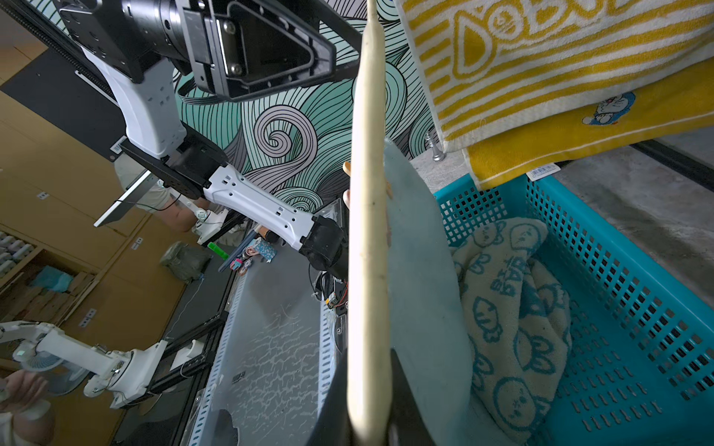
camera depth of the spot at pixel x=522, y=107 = 309 millimetres
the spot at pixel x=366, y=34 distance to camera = 103 millimetres
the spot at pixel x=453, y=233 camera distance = 456 millimetres
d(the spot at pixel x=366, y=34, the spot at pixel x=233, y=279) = 976 millimetres
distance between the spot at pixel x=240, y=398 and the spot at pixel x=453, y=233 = 557 millimetres
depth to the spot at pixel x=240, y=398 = 544 millimetres
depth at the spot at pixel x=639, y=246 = 326 millimetres
